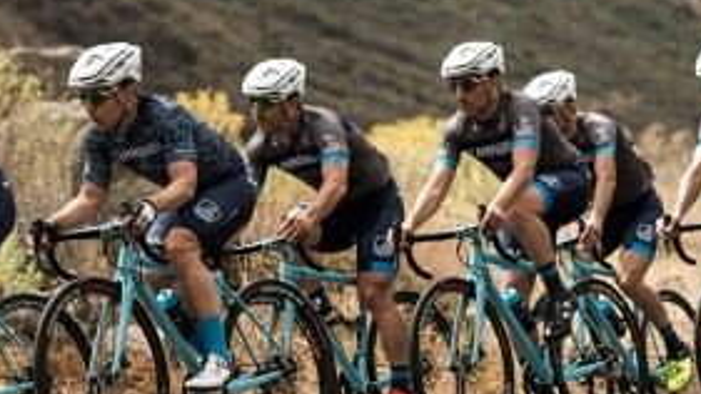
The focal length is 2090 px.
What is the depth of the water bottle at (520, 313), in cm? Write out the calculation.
Opposite edges: (507, 288), (530, 333)
Physical size ≈ 30.5 cm
Apparent size = √((530 − 507)² + (333 − 288)²) = 51 px
Depth = focal length × physical size / apparent size = 2090 × 30.5 / 51 = 1249.9 cm
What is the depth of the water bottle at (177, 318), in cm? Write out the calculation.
Opposite edges: (163, 289), (195, 342)
Physical size ≈ 31.9 cm
Apparent size = √((195 − 163)² + (342 − 289)²) = 62 px
Depth = focal length × physical size / apparent size = 2090 × 31.9 / 62 = 1075.3 cm
